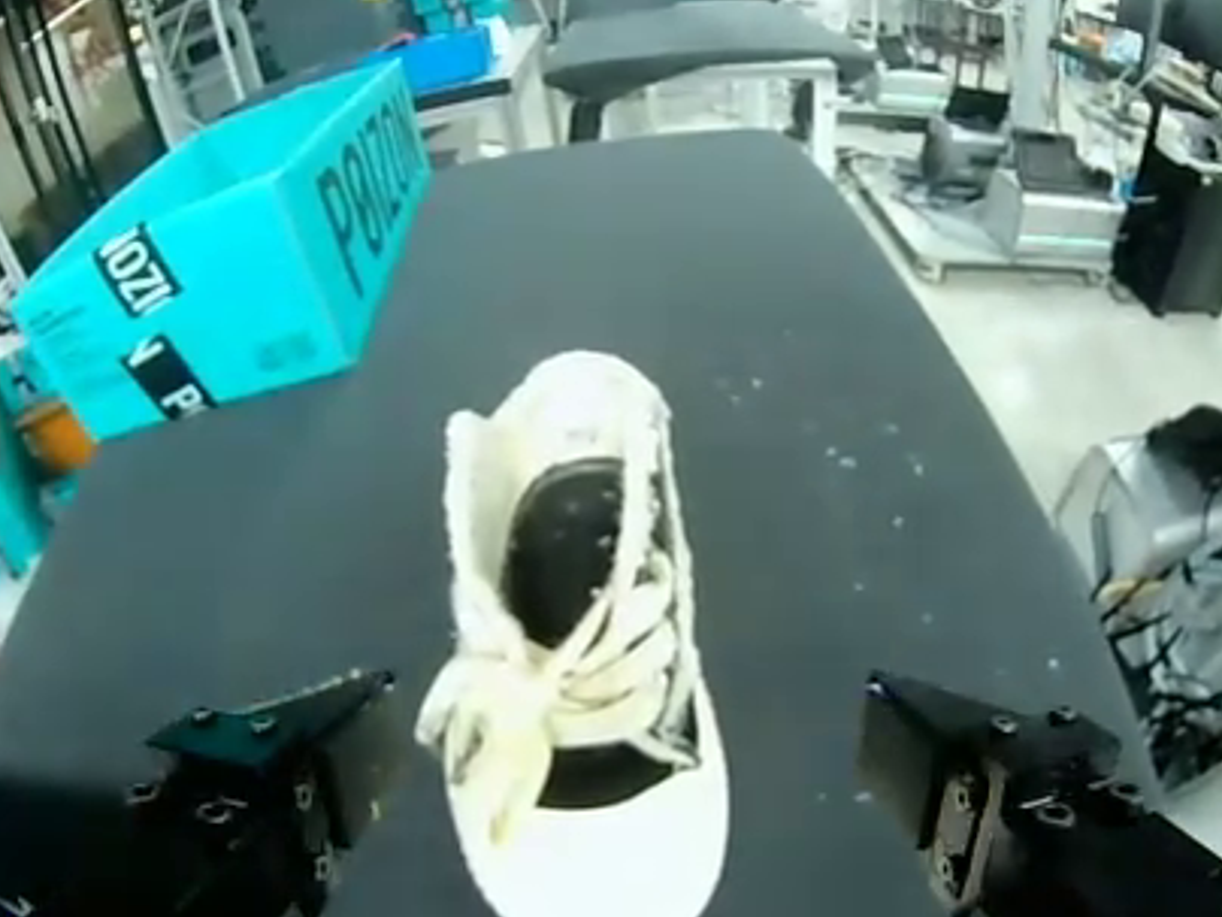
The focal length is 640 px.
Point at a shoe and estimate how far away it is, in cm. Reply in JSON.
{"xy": [567, 718], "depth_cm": 17.0}
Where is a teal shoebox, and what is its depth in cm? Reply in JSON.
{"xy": [231, 276], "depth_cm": 35.2}
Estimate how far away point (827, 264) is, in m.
0.455
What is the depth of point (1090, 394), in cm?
133.9
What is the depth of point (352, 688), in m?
0.091
